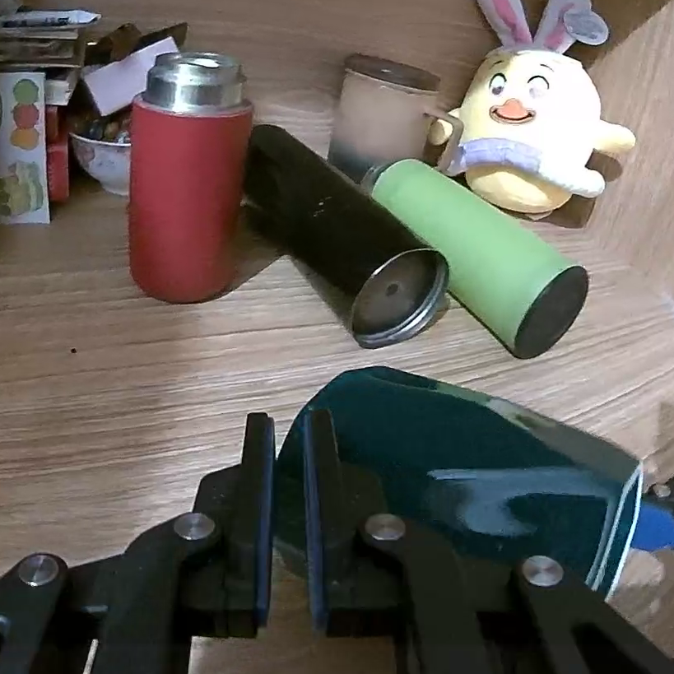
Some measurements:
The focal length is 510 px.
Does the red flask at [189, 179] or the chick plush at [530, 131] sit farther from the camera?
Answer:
the chick plush
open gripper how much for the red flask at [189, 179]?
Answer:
5.8 centimeters
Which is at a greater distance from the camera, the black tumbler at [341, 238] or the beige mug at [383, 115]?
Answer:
the beige mug
